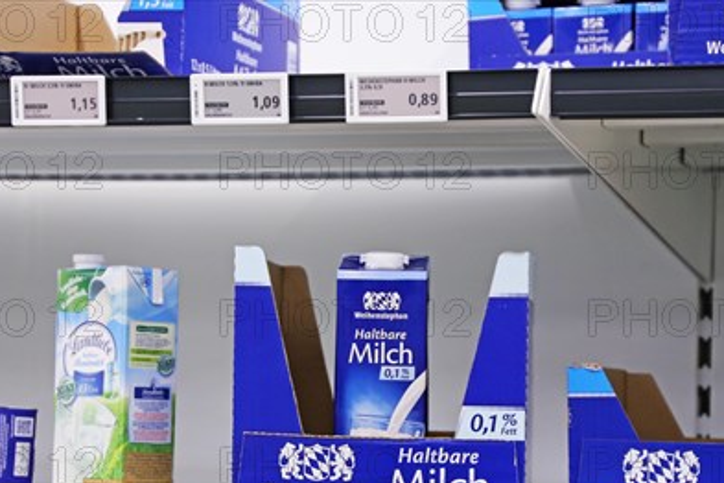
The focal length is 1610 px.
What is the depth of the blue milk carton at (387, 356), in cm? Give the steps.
Edge pixels: (382, 252), (380, 436)
Real size ~ 19.7 cm
Size in the image = sqrt((382 - 380)**2 + (436 - 252)**2) = 184 px
Depth = focal length * real size / size in the image = 1610 * 19.7 / 184 = 172.4 cm
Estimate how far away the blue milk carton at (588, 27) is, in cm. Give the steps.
Edge pixels: (553, 27), (633, 27)
Real size ~ 9.2 cm
Size in the image = 633 - 553 = 80 px
Depth = focal length * real size / size in the image = 1610 * 9.2 / 80 = 185.1 cm
